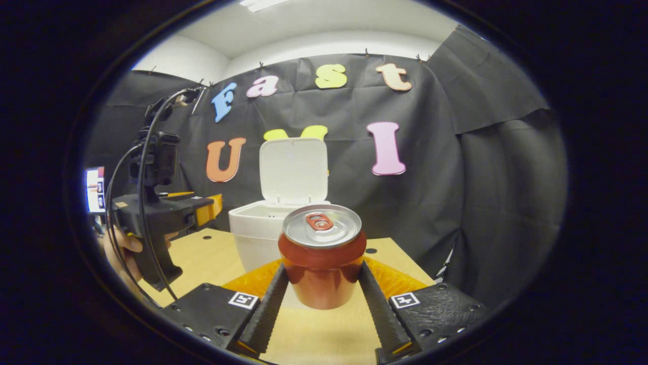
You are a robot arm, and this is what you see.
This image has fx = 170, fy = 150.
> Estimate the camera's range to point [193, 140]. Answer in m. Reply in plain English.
From the viewpoint of this photo, point [193, 140] is 0.814 m away.
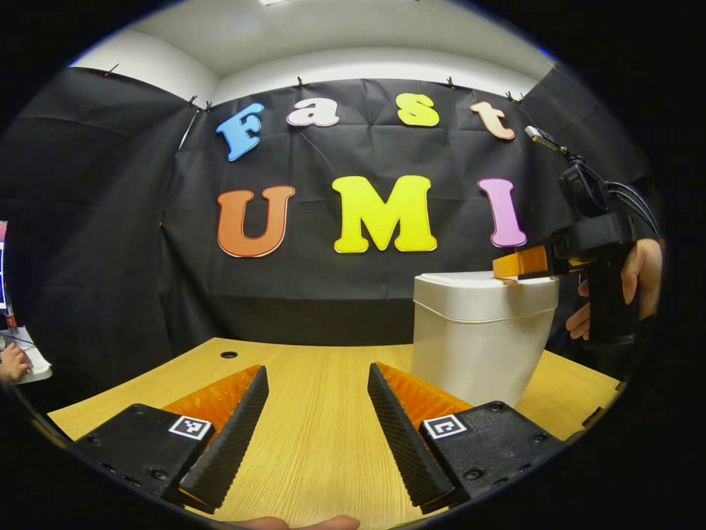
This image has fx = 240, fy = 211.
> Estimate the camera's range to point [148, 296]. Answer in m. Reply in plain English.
From the viewpoint of this photo, point [148, 296] is 0.584 m away.
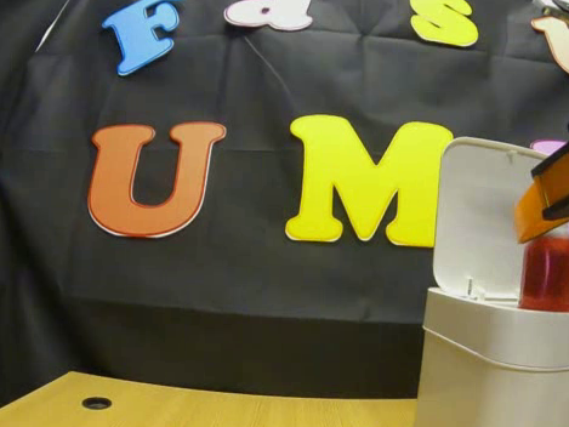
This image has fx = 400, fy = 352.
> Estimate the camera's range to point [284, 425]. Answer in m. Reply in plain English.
From the viewpoint of this photo, point [284, 425] is 0.488 m away.
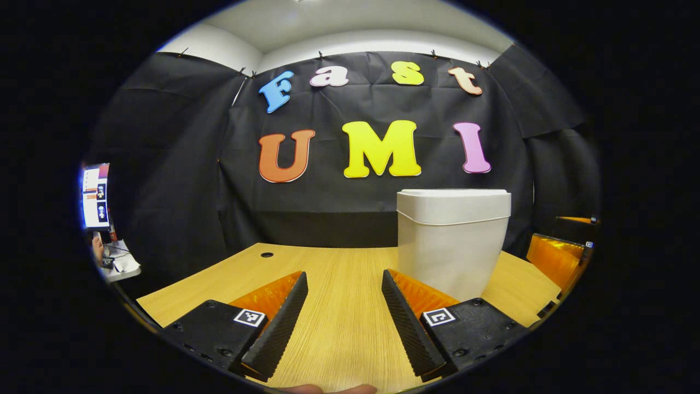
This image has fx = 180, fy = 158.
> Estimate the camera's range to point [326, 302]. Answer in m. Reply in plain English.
From the viewpoint of this photo, point [326, 302] is 0.312 m away.
